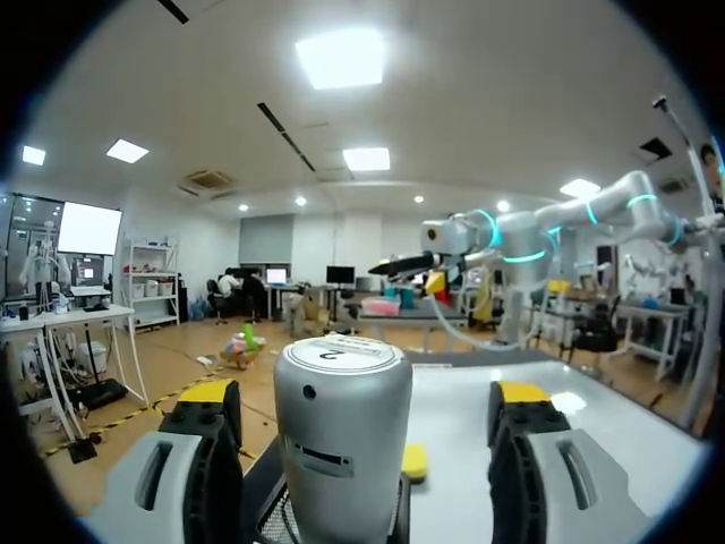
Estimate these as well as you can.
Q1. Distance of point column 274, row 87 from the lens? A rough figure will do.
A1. 1.51 m

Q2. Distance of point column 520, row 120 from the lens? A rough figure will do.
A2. 1.73 m

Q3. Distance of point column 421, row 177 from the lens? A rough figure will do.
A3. 3.58 m

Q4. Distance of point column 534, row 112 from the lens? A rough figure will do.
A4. 1.52 m

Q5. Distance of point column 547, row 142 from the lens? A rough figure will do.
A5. 1.92 m

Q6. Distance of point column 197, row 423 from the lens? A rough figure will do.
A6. 0.06 m

